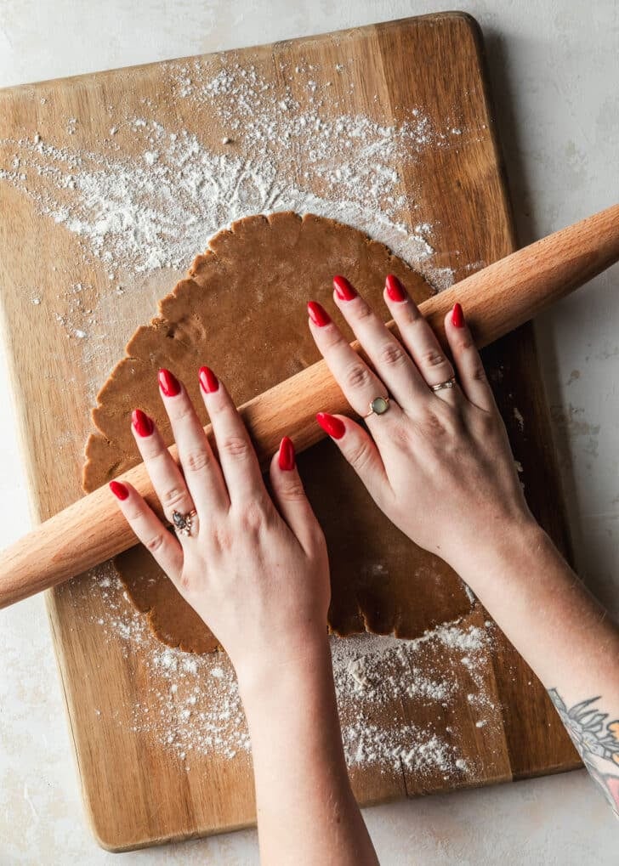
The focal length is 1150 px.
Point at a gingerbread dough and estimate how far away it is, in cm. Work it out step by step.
Pixel: (250, 362)
Edges: (218, 234), (337, 632)
Span in the image = sqrt((337 - 218)**2 + (632 - 234)**2) = 415 px
Real span ~ 25.0 cm
Distance from the camera = focal length * real span / span in the image = 1150 * 25.0 / 415 = 69.3 cm
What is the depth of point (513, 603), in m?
0.648
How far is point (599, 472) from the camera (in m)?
0.719
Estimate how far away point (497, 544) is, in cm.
65.3
